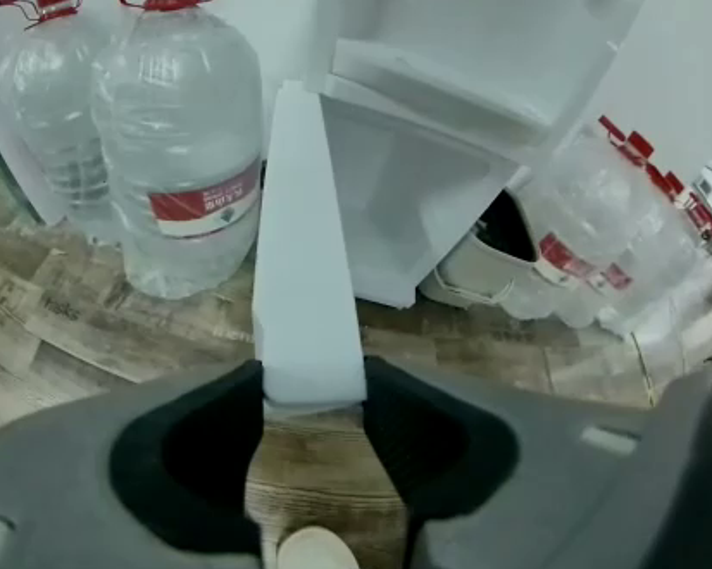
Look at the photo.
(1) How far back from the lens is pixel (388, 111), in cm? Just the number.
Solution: 22.2
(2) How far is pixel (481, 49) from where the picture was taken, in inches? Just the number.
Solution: 7.2
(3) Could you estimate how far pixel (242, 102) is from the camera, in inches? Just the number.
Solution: 9.8
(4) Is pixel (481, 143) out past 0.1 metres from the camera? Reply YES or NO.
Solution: YES.
